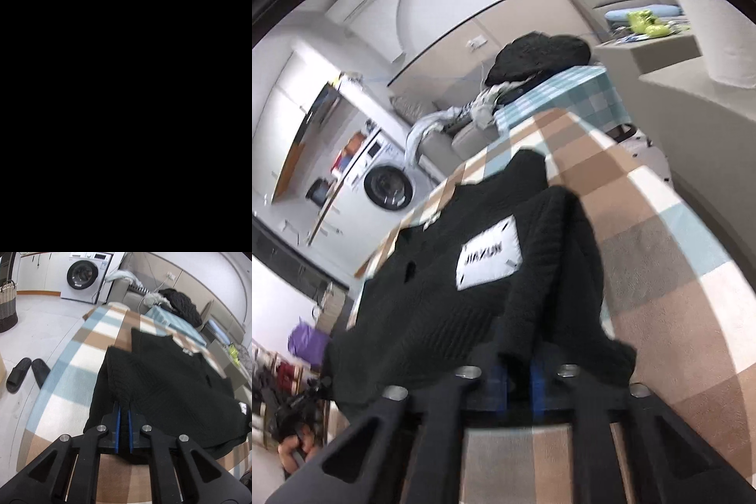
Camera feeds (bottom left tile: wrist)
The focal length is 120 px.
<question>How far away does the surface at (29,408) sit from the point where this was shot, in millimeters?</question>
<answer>524 millimeters</answer>
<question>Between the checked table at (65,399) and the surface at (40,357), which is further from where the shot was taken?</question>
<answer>the surface at (40,357)</answer>
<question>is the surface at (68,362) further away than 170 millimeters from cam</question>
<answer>yes</answer>
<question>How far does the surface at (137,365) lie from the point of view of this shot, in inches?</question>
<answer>8.1 inches</answer>
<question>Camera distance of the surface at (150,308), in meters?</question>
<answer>1.433 meters</answer>
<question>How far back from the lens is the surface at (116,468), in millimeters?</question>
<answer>131 millimeters</answer>
